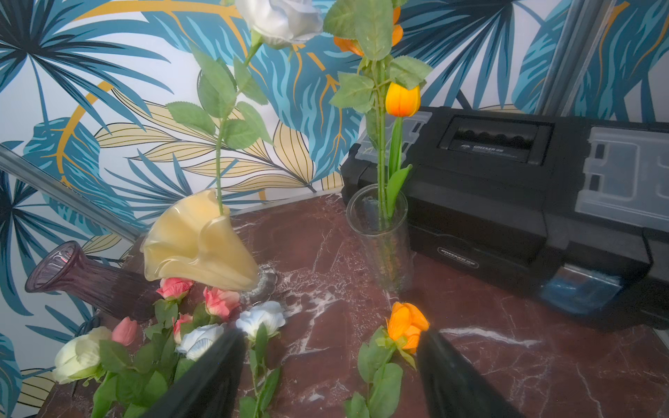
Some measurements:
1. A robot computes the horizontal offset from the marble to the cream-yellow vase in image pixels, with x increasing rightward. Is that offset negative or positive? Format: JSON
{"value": "negative"}
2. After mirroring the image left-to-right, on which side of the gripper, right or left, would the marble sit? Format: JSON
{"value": "left"}
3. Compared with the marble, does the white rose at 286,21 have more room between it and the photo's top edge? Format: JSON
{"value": "no"}
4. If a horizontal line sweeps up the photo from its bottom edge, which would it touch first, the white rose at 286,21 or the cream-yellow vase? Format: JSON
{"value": "the cream-yellow vase"}
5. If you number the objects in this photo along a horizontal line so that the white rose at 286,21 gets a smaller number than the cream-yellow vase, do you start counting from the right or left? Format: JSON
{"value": "right"}
